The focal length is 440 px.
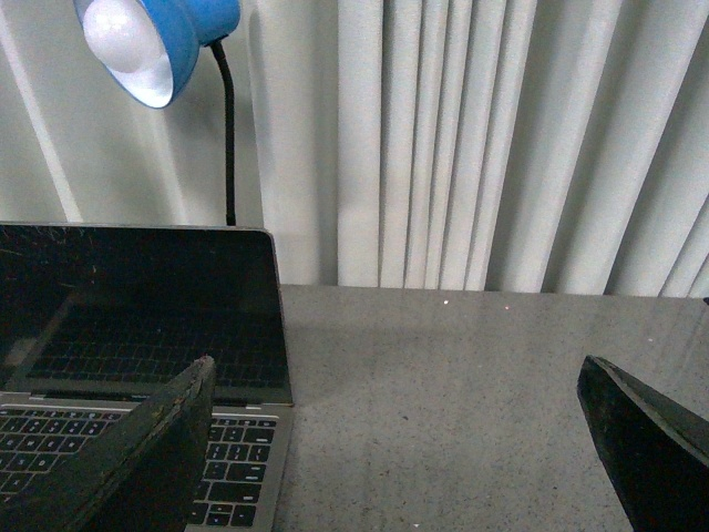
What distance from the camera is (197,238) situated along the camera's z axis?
1.034 ft

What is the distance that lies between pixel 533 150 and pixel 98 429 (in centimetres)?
56.6

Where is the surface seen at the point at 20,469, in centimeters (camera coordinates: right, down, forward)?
(-28.6, 16.9, 37.3)

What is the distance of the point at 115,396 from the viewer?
44.0 cm

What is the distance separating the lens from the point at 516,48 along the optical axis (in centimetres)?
45.3

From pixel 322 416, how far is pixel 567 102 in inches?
16.95

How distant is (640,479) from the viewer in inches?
3.22

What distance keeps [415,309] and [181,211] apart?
34.1 cm

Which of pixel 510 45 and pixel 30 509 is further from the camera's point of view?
pixel 510 45

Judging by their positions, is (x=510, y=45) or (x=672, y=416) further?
(x=510, y=45)

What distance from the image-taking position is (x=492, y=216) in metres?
0.57

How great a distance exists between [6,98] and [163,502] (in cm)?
66.2

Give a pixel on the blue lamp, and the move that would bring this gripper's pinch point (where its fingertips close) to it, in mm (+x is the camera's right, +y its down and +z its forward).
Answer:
(156, 38), offset (-167, -209, 249)

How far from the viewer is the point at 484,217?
0.57 metres

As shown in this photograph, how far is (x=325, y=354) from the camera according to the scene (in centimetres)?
51.4

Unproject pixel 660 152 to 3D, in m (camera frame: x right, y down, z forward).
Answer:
(0.375, -0.146, 0.536)

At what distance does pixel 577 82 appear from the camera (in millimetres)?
474

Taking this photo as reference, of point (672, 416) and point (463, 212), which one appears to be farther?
point (463, 212)
